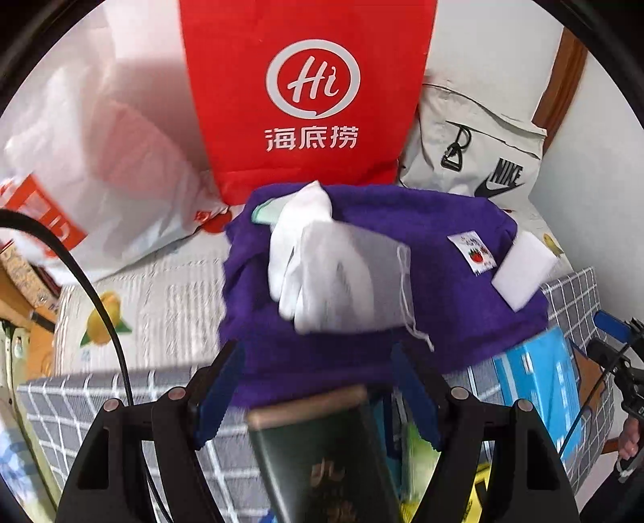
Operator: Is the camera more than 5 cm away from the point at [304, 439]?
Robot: yep
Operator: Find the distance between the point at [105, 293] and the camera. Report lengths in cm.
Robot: 21.3 cm
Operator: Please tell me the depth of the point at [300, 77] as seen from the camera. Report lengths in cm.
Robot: 16.3 cm
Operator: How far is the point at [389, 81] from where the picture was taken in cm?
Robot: 17.3 cm
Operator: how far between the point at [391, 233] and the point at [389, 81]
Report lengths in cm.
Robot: 17.3 cm
